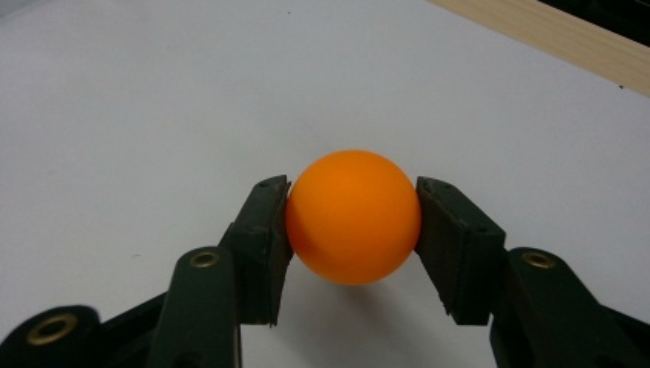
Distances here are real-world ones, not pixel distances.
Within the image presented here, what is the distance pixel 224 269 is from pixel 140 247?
0.100 m

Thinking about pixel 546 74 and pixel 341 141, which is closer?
pixel 341 141

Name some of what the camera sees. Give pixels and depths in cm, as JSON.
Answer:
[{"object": "orange ball", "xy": [353, 215], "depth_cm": 7.5}]

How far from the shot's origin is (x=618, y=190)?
0.529 ft

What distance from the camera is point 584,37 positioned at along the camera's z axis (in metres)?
0.244

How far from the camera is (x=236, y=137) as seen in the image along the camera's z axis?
0.561ft

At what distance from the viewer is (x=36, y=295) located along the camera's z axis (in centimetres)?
13.2

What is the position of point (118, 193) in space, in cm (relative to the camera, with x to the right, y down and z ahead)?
(-9.5, 0.5, 15.4)

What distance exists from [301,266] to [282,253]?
6.1 cm

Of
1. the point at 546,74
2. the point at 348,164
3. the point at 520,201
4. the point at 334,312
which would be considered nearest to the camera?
the point at 348,164

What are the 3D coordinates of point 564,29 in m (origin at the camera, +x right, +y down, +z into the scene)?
(0.181, -0.115, 0.248)

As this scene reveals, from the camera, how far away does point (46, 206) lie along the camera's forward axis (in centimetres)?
15.0

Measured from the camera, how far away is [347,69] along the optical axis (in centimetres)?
19.6

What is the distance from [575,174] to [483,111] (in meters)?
0.055

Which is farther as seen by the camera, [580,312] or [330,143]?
[330,143]

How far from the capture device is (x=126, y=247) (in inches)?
5.59

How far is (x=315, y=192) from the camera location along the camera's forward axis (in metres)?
0.079

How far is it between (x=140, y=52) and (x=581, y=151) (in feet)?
0.832
